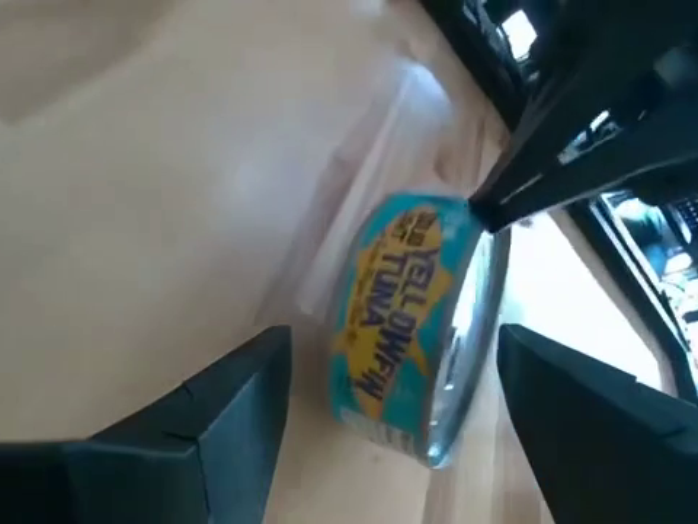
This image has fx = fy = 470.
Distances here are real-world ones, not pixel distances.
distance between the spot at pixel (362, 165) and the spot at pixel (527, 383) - 16cm.
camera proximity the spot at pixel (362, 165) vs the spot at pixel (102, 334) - The spot at pixel (102, 334).
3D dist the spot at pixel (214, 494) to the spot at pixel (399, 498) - 13cm.
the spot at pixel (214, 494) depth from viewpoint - 6cm.
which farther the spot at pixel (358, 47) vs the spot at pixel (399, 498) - The spot at pixel (358, 47).
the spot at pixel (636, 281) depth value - 52cm.
